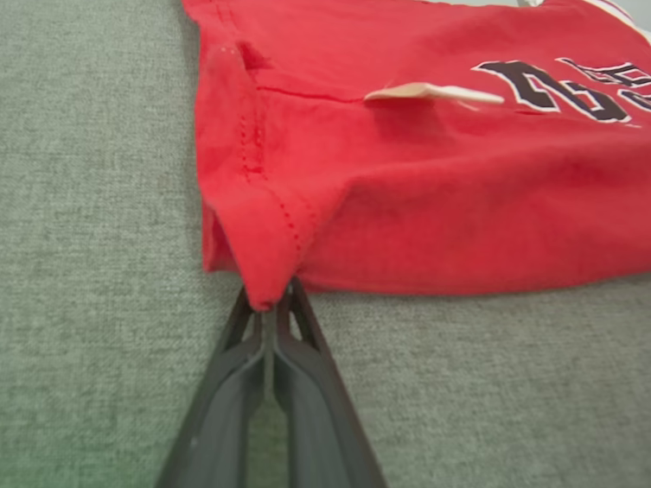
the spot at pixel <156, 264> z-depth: 4in
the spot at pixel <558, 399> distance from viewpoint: 4in
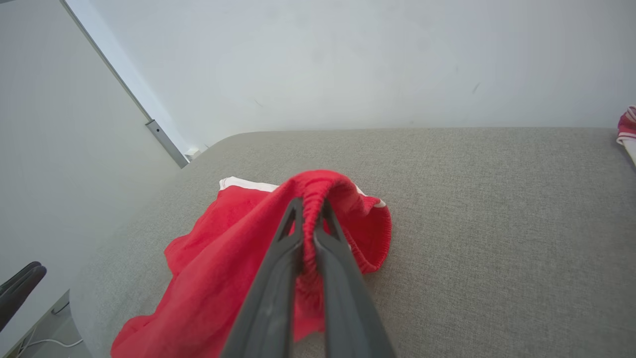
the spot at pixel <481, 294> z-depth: 7in
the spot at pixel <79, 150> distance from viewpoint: 33in
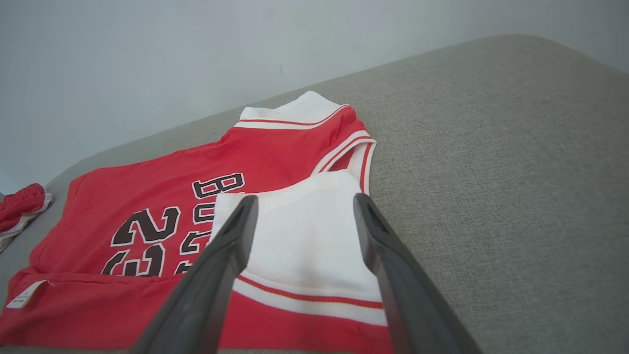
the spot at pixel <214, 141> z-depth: 13in
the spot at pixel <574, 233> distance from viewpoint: 5in
